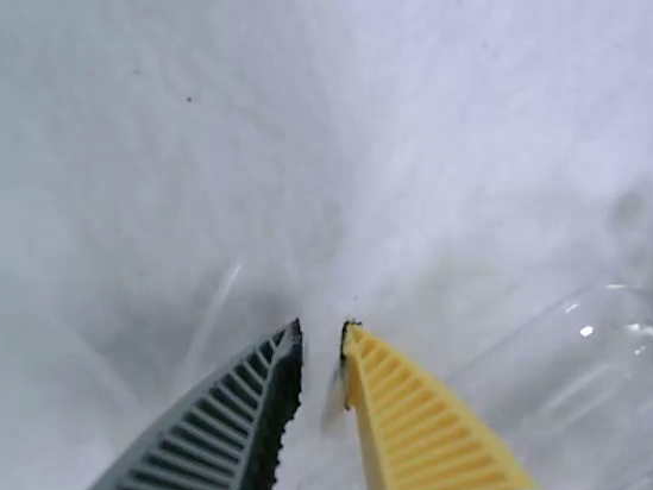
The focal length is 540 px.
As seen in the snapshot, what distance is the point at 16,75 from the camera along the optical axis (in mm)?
121

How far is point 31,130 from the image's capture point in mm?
123

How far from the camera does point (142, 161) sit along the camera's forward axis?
0.412 feet

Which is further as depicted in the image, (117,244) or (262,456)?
(117,244)

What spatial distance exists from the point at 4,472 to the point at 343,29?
137mm

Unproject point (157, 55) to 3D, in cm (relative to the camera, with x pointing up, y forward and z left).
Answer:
(4.2, 12.2, 3.7)

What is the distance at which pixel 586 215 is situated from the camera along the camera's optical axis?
0.438 feet

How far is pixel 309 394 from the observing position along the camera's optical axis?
0.137 m

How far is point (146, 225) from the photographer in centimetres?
12.8

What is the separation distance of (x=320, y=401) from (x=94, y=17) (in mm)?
104

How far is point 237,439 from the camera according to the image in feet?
0.291

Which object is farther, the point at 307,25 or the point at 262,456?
the point at 307,25

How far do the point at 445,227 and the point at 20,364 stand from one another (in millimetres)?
108

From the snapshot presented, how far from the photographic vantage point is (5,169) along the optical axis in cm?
12.4

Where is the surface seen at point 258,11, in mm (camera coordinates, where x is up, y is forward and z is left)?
(52, 122, 15)

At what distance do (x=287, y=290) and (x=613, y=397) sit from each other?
0.304 feet

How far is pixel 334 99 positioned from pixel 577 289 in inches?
3.08

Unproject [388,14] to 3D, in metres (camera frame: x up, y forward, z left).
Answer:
(0.052, 0.124, -0.014)

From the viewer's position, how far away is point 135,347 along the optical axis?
13.3 centimetres

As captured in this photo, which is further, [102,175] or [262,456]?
[102,175]

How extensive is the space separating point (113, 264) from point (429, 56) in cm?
8.9
